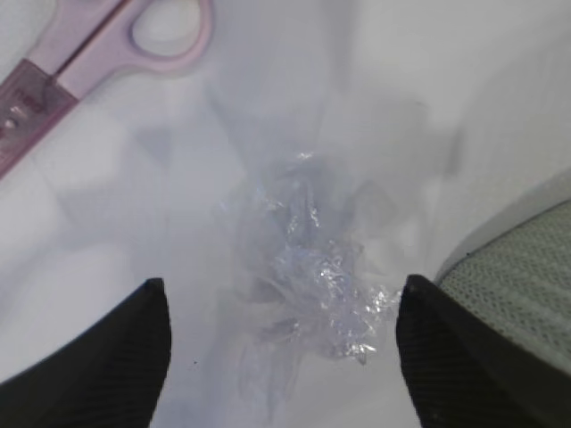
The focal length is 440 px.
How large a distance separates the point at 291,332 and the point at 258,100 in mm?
103

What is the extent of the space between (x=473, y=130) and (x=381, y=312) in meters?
0.10

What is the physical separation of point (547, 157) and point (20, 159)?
23.6cm

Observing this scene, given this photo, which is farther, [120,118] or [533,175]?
[533,175]

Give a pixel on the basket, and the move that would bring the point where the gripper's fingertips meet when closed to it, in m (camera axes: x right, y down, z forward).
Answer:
(518,293), offset (0.096, 0.014, 0.059)

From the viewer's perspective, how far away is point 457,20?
0.613 feet

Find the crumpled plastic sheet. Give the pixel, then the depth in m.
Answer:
(307, 267), 0.190 m

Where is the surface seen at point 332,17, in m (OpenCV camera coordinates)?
(0.017, -0.068, 0.166)

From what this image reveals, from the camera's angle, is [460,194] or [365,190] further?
[460,194]

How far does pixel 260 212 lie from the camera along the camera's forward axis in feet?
0.58

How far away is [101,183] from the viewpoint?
151mm

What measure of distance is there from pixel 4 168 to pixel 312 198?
0.11 metres

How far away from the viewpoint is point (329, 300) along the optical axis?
0.655 ft

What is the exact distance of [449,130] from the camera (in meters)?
0.20

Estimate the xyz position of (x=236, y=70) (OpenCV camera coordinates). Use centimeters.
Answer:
(-1.8, -4.6, 15.8)

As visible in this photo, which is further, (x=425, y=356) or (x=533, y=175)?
(x=533, y=175)

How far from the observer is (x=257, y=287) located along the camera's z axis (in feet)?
0.60

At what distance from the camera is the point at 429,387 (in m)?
0.10

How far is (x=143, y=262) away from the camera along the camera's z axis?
0.16 meters
